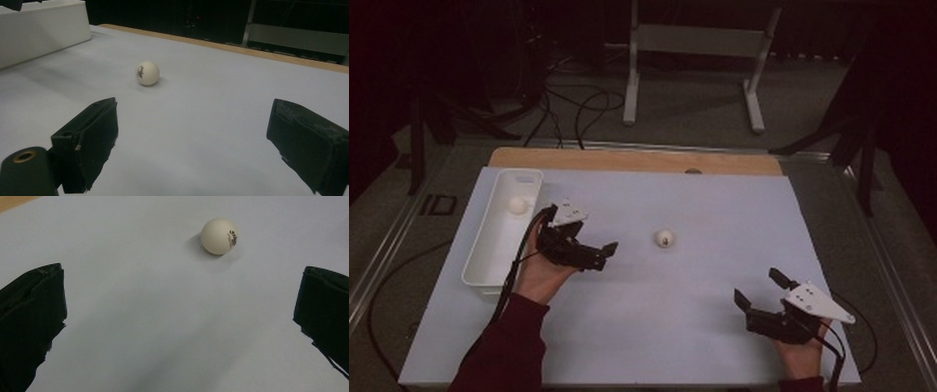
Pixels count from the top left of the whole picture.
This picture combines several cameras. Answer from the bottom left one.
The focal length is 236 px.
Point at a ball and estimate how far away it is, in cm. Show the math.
Location: (219, 236)
Opposite edges: (218, 218), (218, 255)
Span in pixels = 255 - 218 = 37 px
Actual span ≈ 3.9 cm
Depth = focal length * actual span / span in pixels = 236 * 3.9 / 37 = 24.9 cm
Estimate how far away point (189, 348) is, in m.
0.206
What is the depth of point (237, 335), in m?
0.215
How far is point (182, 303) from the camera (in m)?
0.232
